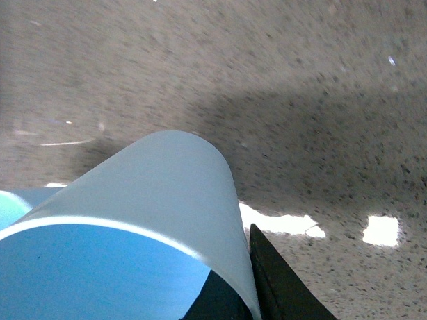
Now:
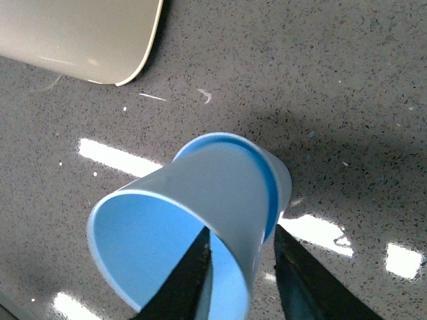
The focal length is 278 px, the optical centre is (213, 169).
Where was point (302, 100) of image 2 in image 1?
[114, 124]
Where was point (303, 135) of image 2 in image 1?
hidden
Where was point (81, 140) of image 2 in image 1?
out of view
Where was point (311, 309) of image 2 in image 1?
on the gripper
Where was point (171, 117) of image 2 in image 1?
[18, 164]
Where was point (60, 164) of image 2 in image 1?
out of view
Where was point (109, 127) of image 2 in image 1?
out of view
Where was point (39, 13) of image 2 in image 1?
out of view
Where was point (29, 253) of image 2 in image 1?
out of view
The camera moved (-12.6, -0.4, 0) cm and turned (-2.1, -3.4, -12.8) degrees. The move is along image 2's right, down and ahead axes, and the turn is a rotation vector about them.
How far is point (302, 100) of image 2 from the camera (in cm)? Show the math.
Match in image 1: (114, 124)
Lens distortion: small
Corrected for the turn = (114, 124) rotated by (2.1, 3.4, 12.8) degrees = (145, 96)
Parallax in x = 145 - 302 = -157 px
Pixels from centre = 145 - 213 = -68 px
Depth = (focal length * move right - pixels from centre * move ahead) / parallax = (278 * (-12.6) - (-68) * 0) / (-157) = (-3502.8 - 0) / (-157) = -3502.8 / (-157) = 22.3 cm
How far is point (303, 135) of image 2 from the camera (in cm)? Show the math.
Match in image 1: hidden, so can't triangulate
Estimated depth ≈ 22.3 cm
